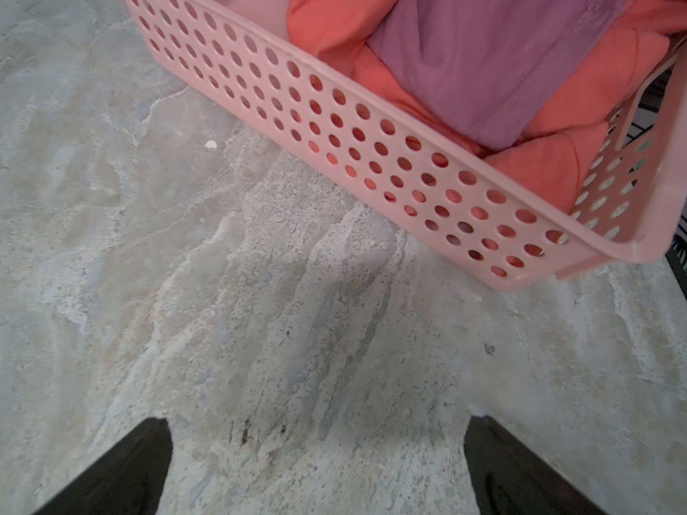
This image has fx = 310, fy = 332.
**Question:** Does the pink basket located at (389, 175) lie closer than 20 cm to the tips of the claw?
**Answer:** yes

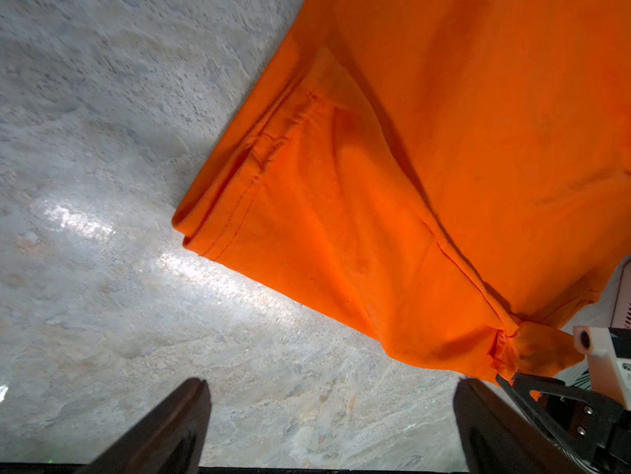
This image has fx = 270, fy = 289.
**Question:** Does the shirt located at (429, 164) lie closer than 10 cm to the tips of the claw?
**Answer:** no

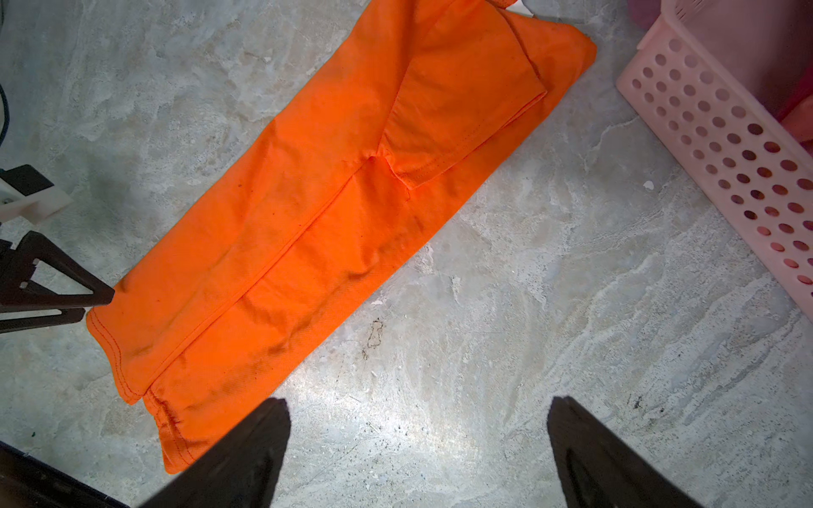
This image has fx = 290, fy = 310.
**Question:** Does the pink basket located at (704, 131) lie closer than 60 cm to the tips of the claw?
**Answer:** yes

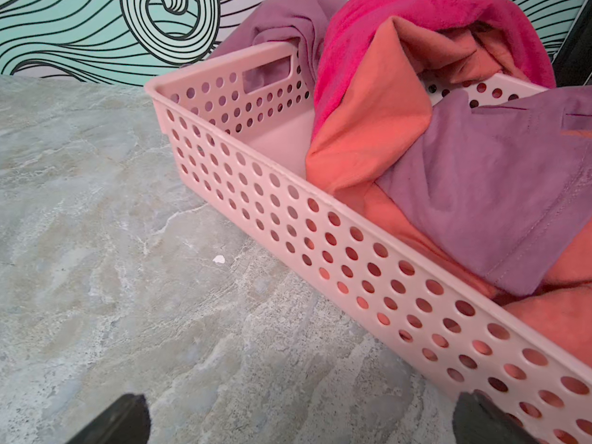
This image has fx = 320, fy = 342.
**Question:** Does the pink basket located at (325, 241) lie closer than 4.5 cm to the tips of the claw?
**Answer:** no

